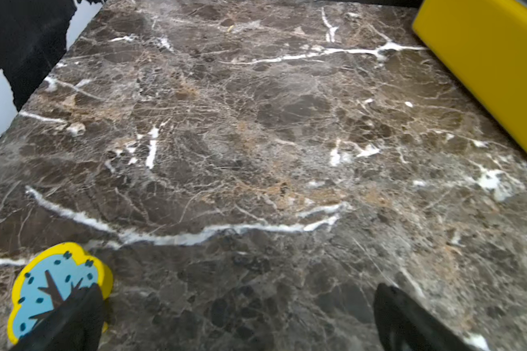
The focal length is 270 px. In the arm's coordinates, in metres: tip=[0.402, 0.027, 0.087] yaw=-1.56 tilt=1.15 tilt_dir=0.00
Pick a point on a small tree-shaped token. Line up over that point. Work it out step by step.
Small tree-shaped token: at (56, 288)
Where the gripper would land: (241, 329)
Gap right in the image ≈ -0.101 m
Gap up in the image ≈ 0.015 m
Image right, in the arm's axes = (cos(yaw), sin(yaw)) = (cos(-1.56), sin(-1.56)) = (0.011, -1.000)
Image up, in the arm's axes = (-sin(yaw), cos(yaw)) = (1.000, 0.011)
Move = gap right * image right + gap up * image up = -0.101 * (0.011, -1.000) + 0.015 * (1.000, 0.011) = (0.014, 0.101) m
Target = tip + move = (0.402, 0.027) + (0.014, 0.101) = (0.416, 0.128) m
Distance to move = sqrt(0.014^2 + 0.101^2) = 0.102 m
Already lined up (within 0.02 m)? 0.102 >= 0.02, so no
